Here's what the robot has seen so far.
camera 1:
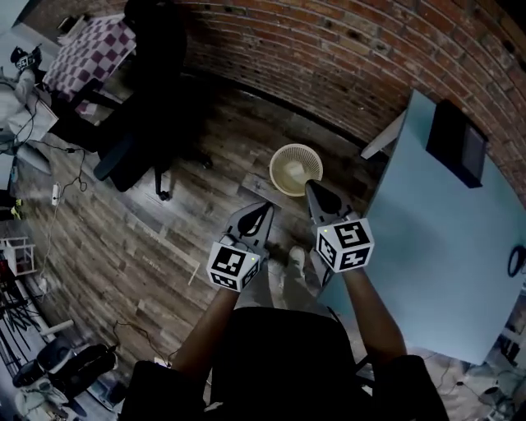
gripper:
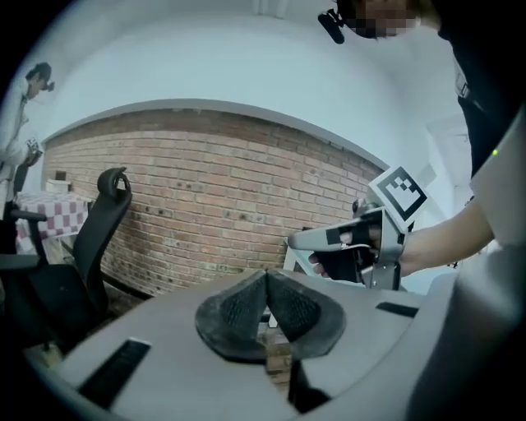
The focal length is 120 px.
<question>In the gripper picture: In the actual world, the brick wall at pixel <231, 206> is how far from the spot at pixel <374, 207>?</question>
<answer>655 millimeters</answer>
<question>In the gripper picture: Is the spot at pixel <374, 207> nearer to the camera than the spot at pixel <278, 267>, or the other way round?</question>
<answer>The spot at pixel <374, 207></answer>
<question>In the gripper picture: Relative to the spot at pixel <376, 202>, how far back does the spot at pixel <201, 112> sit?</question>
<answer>471 millimeters</answer>
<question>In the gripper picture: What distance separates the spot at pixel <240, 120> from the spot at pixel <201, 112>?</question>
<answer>259 millimeters</answer>
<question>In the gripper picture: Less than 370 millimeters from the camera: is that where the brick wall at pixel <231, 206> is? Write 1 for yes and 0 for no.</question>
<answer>0</answer>
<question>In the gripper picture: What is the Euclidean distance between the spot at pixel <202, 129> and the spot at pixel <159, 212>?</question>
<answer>565 millimeters</answer>
